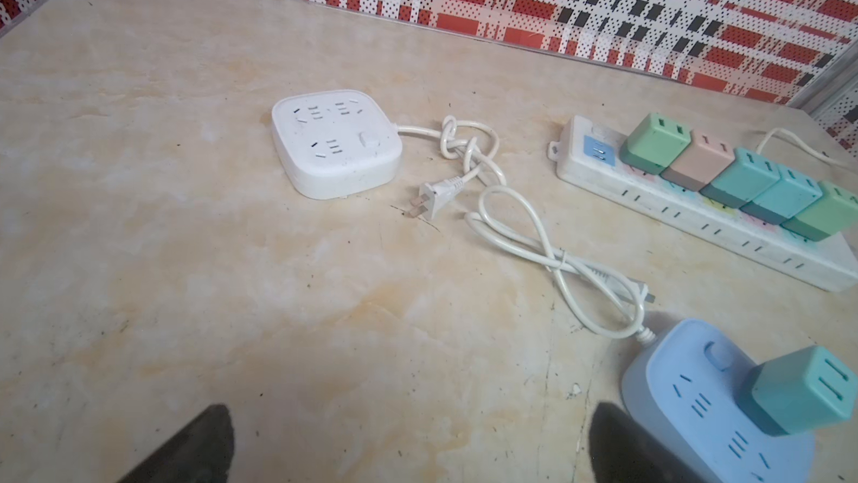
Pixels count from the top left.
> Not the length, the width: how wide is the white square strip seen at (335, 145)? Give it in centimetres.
Around 10.4 cm across.
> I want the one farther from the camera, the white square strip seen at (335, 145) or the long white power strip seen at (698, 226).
The long white power strip is further away.
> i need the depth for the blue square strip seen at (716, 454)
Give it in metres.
About 0.217 m from the camera.
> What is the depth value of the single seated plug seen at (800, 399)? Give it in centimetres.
That's 20.8 cm.
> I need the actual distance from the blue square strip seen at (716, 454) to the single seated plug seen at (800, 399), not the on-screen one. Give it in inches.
It comes to 2.1 in.
